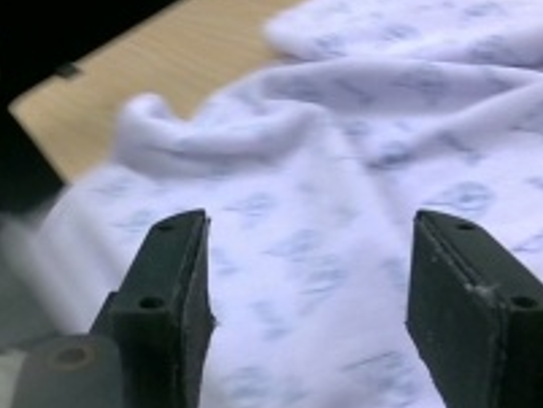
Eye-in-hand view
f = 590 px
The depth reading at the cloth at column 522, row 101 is 11.9 inches.
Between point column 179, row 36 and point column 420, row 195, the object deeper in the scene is point column 179, row 36.
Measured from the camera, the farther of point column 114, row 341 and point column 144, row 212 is point column 144, row 212.
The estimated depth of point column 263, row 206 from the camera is 13.3 inches.
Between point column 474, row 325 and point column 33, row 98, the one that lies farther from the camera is point column 33, row 98.
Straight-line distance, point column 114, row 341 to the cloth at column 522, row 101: 11.2 inches.
